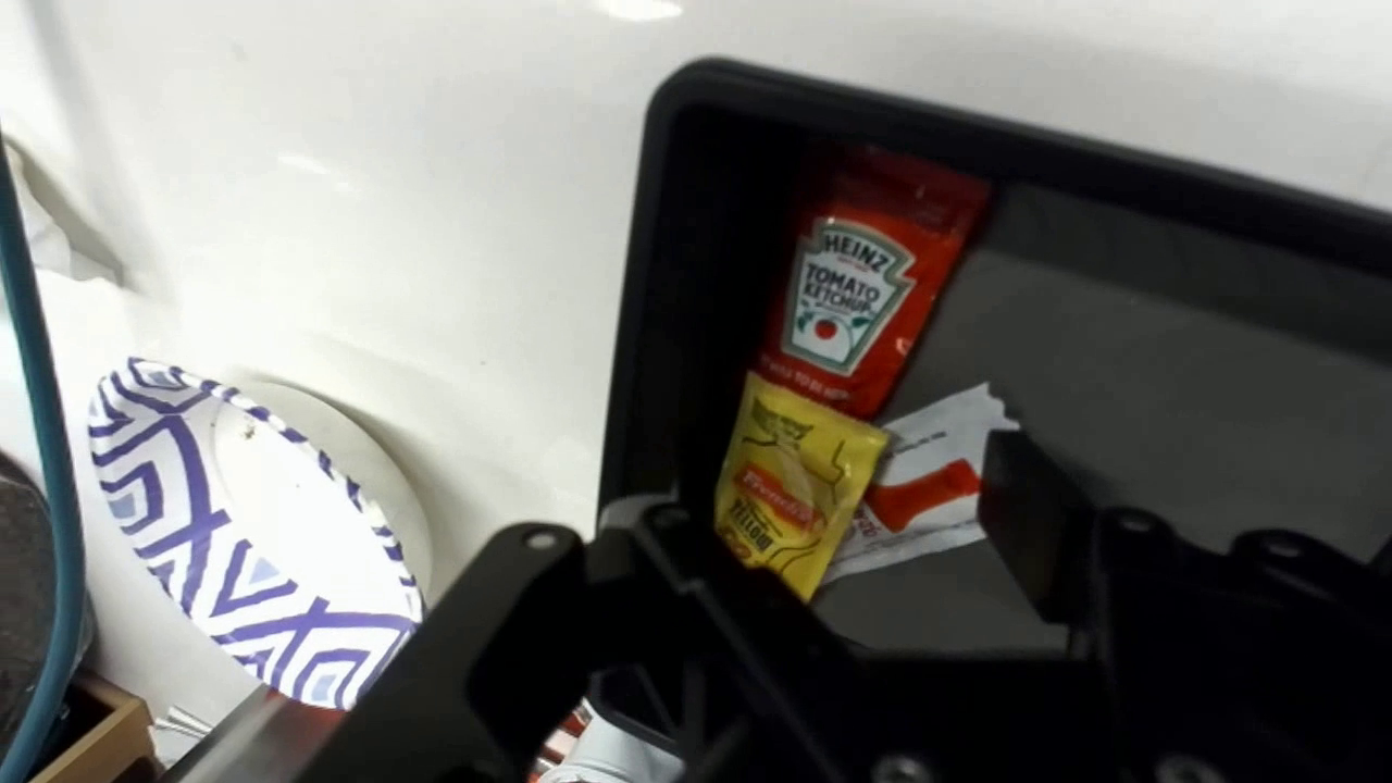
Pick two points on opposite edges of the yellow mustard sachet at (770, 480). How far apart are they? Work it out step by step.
True size: about 3.6 cm
Edges: (724, 459), (852, 519)
Size in pixels = sqrt((852 - 724)^2 + (519 - 459)^2) = 141 px
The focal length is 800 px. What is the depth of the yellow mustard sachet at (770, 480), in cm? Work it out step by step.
Depth = focal length * true size / size in pixels = 800 * 3.6 / 141 = 20.4 cm
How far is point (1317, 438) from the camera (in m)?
0.161
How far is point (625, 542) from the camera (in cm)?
12.5
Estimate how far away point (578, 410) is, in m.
0.238
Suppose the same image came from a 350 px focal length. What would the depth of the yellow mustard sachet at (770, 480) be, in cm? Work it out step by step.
Depth = focal length * true size / size in pixels = 350 * 3.6 / 141 = 8.9 cm
